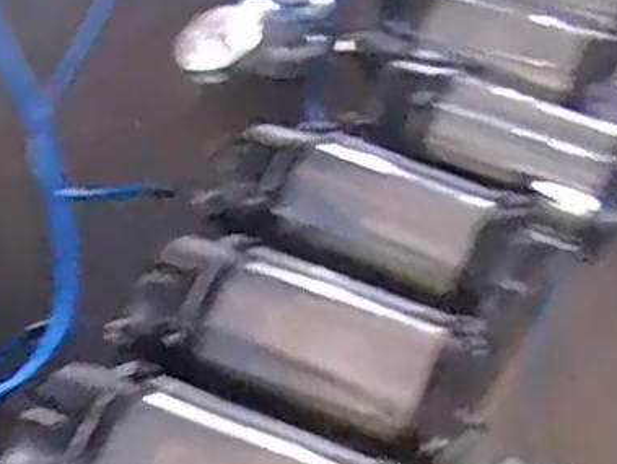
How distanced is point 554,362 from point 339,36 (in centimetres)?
146.9

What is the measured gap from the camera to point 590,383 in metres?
2.348

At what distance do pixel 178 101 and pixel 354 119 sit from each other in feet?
0.859

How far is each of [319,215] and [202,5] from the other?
0.389m

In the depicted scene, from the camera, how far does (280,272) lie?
2.288 ft

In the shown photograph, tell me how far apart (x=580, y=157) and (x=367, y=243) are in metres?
0.224

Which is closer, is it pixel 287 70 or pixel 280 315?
pixel 280 315

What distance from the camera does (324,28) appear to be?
3.537 ft

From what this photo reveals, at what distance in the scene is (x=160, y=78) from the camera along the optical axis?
3.593 ft

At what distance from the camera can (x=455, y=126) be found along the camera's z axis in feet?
2.937

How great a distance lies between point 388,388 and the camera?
0.661 m

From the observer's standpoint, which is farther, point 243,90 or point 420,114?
point 243,90

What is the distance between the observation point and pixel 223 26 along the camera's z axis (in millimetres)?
1079

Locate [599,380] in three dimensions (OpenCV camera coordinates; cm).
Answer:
(74.0, 37.6, 233.3)

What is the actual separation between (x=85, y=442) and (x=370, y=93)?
493 millimetres

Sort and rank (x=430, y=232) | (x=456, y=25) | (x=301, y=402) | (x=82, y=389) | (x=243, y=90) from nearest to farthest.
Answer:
(x=82, y=389)
(x=301, y=402)
(x=430, y=232)
(x=456, y=25)
(x=243, y=90)

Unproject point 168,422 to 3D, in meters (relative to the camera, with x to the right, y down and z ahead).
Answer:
(-0.096, 0.131, 0.622)

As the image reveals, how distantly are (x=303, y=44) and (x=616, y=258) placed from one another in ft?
4.116

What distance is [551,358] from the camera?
7.571ft

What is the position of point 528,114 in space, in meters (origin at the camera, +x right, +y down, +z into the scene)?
(0.212, -0.113, 0.890)

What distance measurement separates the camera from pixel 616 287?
7.025 feet

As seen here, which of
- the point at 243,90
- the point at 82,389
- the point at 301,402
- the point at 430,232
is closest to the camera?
the point at 82,389

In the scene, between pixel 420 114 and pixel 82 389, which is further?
pixel 420 114
